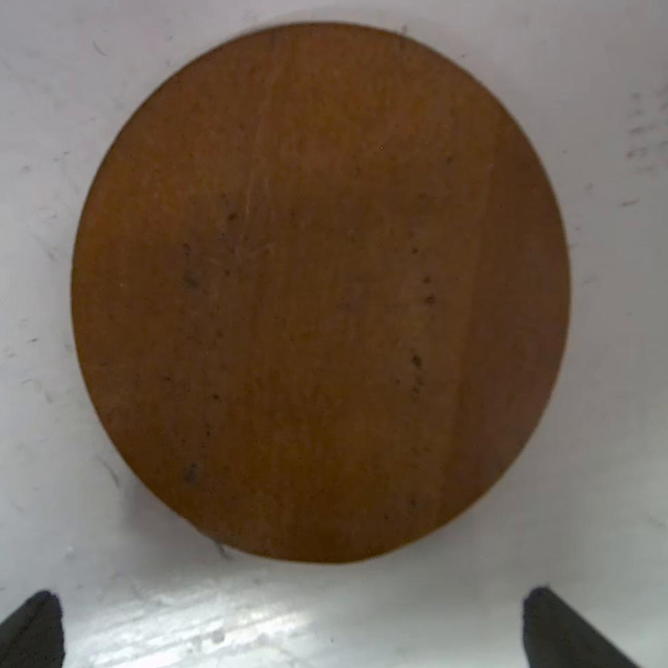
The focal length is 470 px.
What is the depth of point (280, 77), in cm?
10.2
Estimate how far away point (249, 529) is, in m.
0.10
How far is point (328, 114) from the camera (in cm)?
10.2
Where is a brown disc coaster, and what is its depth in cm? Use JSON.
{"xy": [320, 286], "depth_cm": 10.3}
